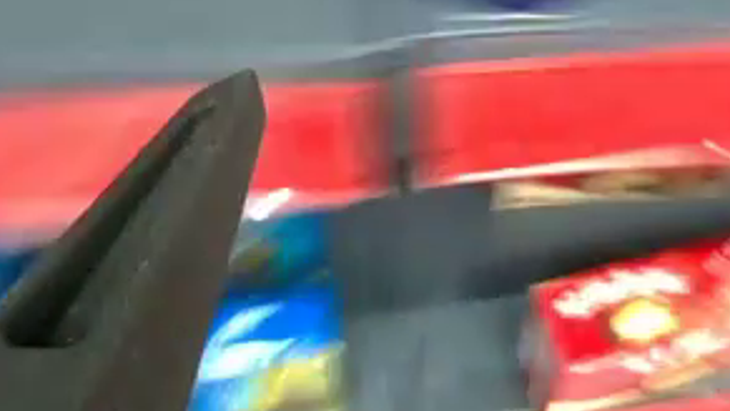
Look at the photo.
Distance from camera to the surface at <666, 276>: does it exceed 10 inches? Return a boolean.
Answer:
true
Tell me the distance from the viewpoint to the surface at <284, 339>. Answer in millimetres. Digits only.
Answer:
600
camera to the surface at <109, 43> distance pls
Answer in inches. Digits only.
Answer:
11
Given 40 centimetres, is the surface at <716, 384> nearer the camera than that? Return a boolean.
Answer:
false
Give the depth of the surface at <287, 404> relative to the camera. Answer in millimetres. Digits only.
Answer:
661
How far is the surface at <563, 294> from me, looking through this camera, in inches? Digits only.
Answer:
24
